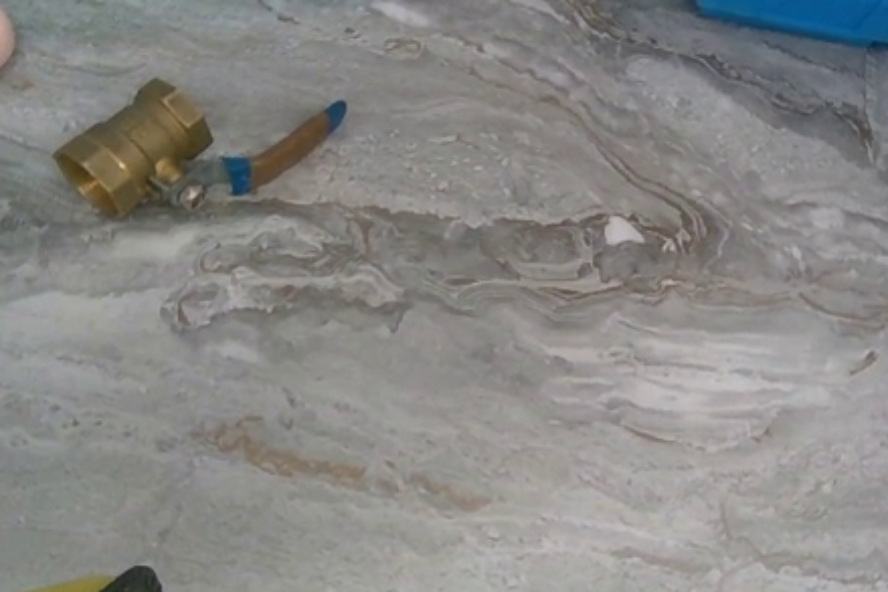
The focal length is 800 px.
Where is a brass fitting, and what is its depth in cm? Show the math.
Pixel: (128, 160)
Edges: (92, 202), (203, 119)
Span in the image = √((203 - 92)² + (202 - 119)²) = 139 px
Physical span ≈ 6.1 cm
Distance from the camera = focal length × physical span / span in the image = 800 × 6.1 / 139 = 35.1 cm
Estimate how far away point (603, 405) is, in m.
0.38
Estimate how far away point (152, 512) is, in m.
0.31
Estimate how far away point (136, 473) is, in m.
0.31
